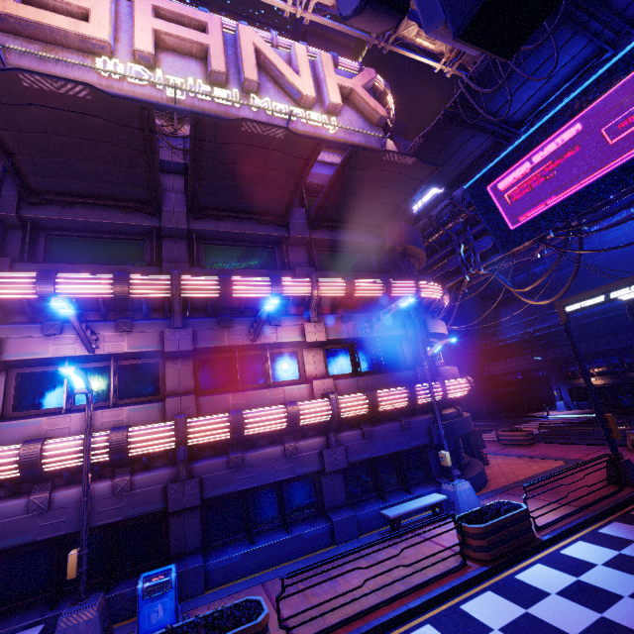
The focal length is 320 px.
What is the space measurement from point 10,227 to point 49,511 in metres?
8.73

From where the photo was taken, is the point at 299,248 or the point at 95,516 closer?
the point at 95,516

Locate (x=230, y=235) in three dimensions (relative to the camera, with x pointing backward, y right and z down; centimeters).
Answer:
(-1295, -354, -334)

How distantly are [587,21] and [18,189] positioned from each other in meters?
19.9

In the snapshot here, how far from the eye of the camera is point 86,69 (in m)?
11.4

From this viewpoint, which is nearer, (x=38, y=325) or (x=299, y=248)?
(x=38, y=325)

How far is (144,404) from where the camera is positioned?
9.79 meters

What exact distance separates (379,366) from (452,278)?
10.4m

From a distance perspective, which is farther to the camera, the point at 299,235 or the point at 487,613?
the point at 299,235

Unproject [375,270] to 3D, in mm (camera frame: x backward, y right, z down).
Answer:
(-15719, 2923, -2284)

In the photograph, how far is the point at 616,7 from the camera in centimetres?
1060

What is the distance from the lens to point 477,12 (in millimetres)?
1019

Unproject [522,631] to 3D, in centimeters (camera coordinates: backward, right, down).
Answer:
(-604, 392, 600)

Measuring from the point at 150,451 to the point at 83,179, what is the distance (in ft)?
28.8

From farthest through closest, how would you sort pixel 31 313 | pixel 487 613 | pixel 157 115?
pixel 157 115 → pixel 31 313 → pixel 487 613

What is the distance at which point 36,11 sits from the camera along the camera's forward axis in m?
10.6

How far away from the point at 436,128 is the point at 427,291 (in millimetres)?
7379

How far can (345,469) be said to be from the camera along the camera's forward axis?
12.1 metres

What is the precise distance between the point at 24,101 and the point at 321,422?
1216 centimetres

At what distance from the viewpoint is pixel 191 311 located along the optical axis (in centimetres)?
1135

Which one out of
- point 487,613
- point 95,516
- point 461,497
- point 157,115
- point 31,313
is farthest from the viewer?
point 157,115

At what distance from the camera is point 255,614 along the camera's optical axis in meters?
6.33

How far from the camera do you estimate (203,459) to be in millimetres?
10031
